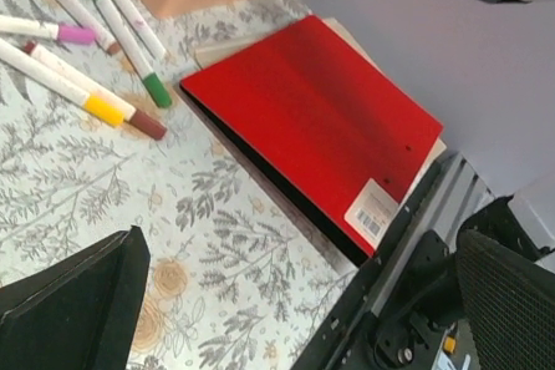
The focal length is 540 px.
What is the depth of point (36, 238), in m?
0.341
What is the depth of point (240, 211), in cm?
46.6
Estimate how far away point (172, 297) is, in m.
0.382
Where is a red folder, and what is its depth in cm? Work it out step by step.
Location: (335, 132)
Opposite edges: (248, 47), (403, 198)
Apparent size = √((403 - 248)² + (198 - 47)²) = 216 px
Actual size ≈ 23.2 cm
Depth = focal length × actual size / apparent size = 540 × 23.2 / 216 = 58.0 cm
